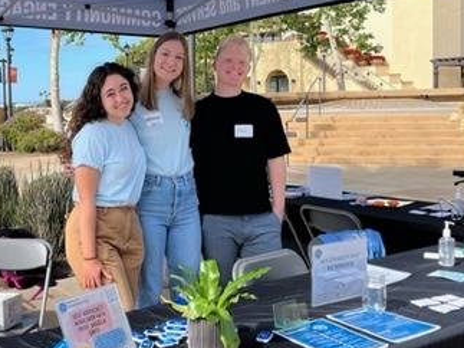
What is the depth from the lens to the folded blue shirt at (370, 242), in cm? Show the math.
Edges: (317, 235), (385, 254)
Real size across the view: about 37.5 cm
Apparent size = sqrt((385 - 317)^2 + (254 - 235)^2) = 71 px
Focal length: about 680 px
Depth = focal length * real size / apparent size = 680 * 37.5 / 71 = 359.2 cm
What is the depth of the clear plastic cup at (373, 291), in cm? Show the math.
Edges: (376, 272), (374, 311)
Real size across the view: about 14.3 cm
Apparent size = sqrt((376 - 374)^2 + (311 - 272)^2) = 39 px
Depth = focal length * real size / apparent size = 680 * 14.3 / 39 = 249.3 cm
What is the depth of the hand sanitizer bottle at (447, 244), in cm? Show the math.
Edges: (446, 221), (446, 267)
Real size across the view: about 21.4 cm
Apparent size = 267 - 221 = 46 px
Depth = focal length * real size / apparent size = 680 * 21.4 / 46 = 316.3 cm
